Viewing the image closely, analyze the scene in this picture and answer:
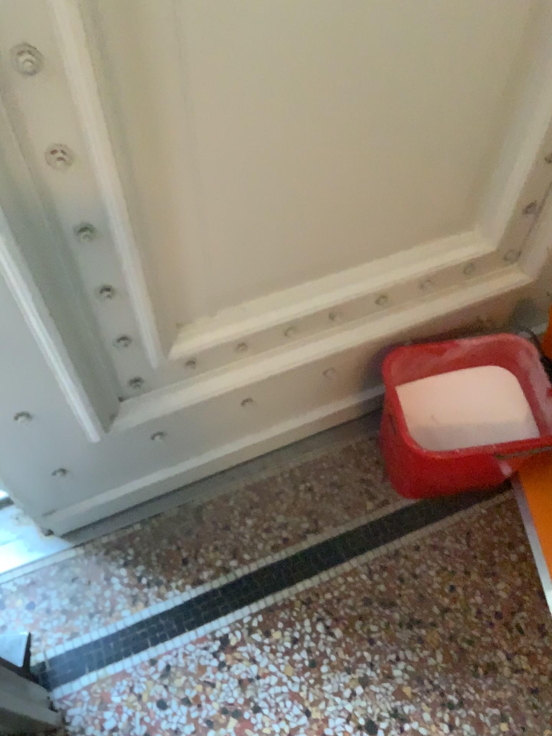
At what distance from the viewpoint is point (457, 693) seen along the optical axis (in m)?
1.07

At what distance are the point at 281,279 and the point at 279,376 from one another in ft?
0.79

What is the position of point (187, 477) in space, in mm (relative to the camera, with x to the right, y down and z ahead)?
(-179, 238, 1258)

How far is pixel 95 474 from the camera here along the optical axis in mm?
1132

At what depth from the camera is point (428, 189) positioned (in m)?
0.92

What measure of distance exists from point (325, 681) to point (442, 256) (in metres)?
0.77

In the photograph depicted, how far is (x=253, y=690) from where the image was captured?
1.07 m

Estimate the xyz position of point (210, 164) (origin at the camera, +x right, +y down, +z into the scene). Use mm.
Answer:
(-76, -231, 725)

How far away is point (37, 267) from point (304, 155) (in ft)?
1.15

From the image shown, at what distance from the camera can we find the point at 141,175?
0.70 m

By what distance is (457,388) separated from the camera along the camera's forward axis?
4.05 feet

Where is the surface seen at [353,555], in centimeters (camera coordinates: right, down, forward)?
(15, 38, 121)

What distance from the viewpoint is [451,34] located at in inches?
28.3

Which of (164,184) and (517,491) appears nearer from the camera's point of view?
(164,184)

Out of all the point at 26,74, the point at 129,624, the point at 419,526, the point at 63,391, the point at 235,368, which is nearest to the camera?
the point at 26,74

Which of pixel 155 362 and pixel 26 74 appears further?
pixel 155 362

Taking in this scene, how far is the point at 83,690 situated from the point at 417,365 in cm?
84

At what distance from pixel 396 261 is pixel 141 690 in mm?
859

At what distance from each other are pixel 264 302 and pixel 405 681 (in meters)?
0.71

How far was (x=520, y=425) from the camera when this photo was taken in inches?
46.0

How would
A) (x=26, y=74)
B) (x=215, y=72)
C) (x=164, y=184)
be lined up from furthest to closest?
(x=164, y=184) > (x=215, y=72) > (x=26, y=74)

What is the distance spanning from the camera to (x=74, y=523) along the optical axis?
1.21m
